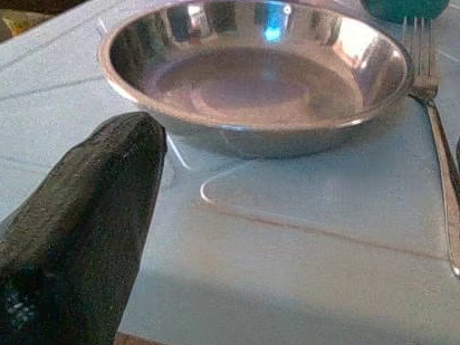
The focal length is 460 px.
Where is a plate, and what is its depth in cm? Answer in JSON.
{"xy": [257, 73], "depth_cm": 26.8}
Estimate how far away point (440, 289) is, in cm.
14.6
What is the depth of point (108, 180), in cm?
7.1
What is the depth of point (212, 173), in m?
0.189
